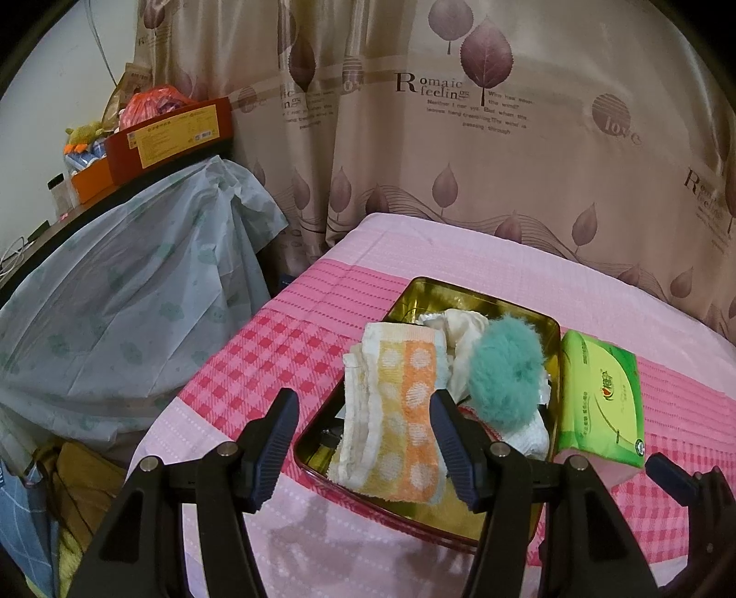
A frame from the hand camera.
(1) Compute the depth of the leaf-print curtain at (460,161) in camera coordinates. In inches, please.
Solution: 17.0 in
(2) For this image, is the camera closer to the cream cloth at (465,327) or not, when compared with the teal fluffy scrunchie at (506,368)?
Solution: no
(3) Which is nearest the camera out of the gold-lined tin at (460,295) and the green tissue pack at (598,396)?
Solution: the green tissue pack
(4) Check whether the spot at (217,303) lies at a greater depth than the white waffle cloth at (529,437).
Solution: yes
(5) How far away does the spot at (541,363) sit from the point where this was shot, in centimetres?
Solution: 18.4 cm
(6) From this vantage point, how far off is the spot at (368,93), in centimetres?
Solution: 40.1 cm
